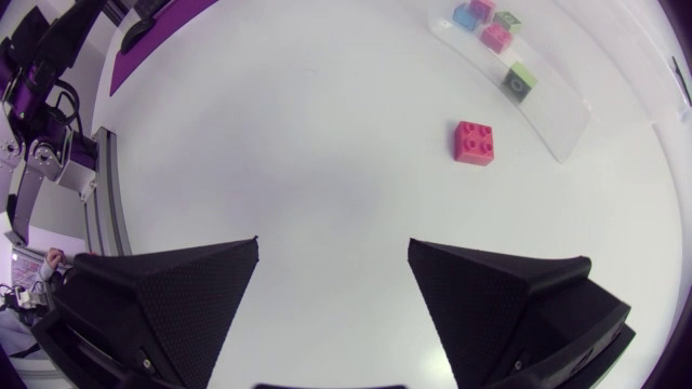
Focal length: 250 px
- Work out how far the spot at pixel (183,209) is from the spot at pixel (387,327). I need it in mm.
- 232 millimetres
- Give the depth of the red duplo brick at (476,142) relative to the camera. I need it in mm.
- 181 millimetres
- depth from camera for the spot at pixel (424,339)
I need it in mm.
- 161 millimetres
